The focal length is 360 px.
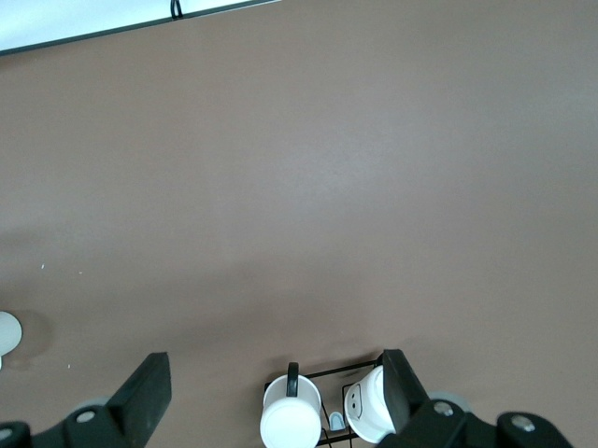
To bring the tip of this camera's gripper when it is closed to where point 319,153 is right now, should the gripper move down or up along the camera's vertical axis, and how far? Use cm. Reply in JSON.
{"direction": "up", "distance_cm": 18.4}

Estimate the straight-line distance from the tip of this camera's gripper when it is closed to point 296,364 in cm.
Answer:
44.5

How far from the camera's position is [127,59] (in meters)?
0.608

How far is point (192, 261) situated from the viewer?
2.084 feet

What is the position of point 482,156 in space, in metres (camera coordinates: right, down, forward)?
(0.319, -0.122, 0.634)

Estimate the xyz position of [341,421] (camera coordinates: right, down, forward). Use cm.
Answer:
(5.9, 28.7, 52.5)

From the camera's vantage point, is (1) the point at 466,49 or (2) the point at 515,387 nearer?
(1) the point at 466,49

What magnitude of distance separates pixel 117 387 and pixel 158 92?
0.528 m

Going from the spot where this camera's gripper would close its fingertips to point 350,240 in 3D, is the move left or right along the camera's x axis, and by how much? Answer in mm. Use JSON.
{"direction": "right", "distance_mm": 98}

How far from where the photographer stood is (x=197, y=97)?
61.5 centimetres

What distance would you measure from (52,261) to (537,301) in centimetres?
87.2

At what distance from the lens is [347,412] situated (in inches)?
22.65

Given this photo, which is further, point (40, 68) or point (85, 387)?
point (85, 387)

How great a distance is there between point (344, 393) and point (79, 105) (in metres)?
0.689

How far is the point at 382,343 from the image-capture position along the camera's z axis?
65.4 centimetres

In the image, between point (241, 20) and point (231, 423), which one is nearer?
point (241, 20)

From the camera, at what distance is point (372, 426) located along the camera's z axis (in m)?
0.529

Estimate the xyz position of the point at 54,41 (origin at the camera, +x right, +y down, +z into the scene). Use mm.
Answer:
(-414, -309, 601)

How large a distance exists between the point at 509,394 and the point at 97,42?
964mm

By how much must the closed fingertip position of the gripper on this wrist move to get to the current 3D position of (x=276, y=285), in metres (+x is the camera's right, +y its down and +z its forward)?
(-0.034, 0.046, 0.478)

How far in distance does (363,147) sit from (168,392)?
54.7 cm

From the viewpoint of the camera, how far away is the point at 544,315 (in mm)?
657

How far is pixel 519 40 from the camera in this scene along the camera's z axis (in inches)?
24.43

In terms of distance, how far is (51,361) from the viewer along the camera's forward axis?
2.101 feet

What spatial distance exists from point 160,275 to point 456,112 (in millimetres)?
593
